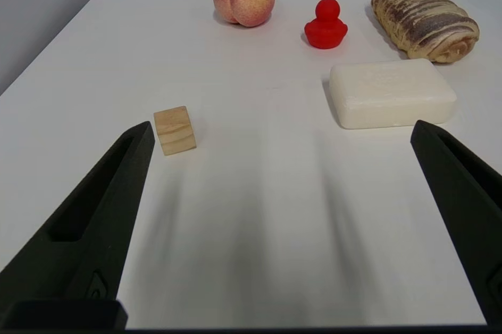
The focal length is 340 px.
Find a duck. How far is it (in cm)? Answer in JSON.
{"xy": [325, 26], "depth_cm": 35.7}
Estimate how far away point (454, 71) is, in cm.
32.4
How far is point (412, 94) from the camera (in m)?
0.26
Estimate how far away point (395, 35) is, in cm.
35.3
